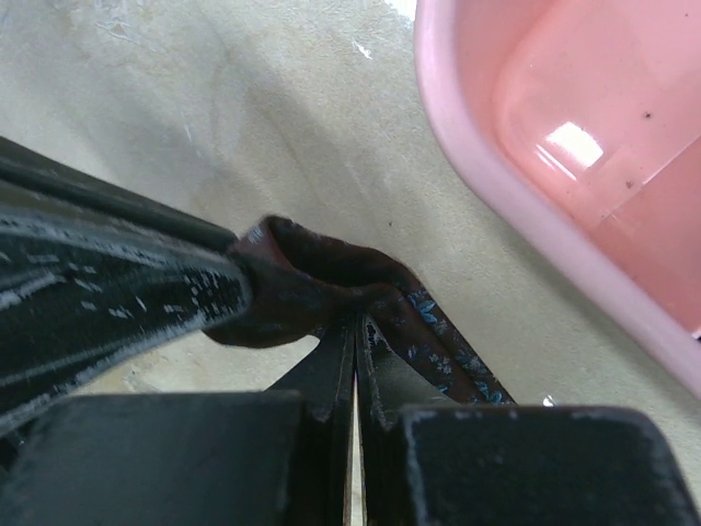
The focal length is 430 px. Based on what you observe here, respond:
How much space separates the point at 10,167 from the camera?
0.233 feet

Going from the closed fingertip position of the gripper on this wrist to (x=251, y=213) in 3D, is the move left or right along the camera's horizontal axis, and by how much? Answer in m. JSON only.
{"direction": "left", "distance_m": 0.039}

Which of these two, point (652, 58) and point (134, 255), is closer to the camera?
point (134, 255)

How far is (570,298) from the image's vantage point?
5.43 inches

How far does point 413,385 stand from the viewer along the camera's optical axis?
0.290ft

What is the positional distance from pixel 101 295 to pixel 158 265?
0.037ft

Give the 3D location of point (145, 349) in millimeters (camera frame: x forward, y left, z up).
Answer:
(90, 45, -17)

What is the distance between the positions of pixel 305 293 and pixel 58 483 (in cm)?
7.5

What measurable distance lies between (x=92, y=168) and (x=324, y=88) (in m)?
0.105

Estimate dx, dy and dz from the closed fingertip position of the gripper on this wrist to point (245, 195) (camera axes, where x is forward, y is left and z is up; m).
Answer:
(0.011, 0.041, 0.045)

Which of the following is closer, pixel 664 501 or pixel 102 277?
pixel 664 501

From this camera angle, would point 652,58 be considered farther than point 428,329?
No

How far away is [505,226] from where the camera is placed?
138 millimetres

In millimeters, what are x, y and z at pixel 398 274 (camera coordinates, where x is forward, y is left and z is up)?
(147, -13, -2)

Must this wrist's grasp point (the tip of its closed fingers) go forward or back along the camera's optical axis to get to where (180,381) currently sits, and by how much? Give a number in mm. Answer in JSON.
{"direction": "forward", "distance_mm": 40}

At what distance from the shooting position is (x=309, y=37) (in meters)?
0.141

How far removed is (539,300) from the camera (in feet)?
0.462

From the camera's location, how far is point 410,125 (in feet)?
0.456

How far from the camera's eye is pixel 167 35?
0.154 m

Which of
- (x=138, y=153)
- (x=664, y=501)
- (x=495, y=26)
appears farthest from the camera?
(x=138, y=153)

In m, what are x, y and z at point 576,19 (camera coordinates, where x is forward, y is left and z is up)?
(0.118, -0.060, 0.070)

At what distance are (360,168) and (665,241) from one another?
0.095m

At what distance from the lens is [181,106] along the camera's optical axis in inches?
6.26

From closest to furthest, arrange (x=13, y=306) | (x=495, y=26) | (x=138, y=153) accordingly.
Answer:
(x=13, y=306) → (x=495, y=26) → (x=138, y=153)

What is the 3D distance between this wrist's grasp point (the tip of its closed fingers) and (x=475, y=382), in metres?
0.048

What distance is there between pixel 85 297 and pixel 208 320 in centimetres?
2.4
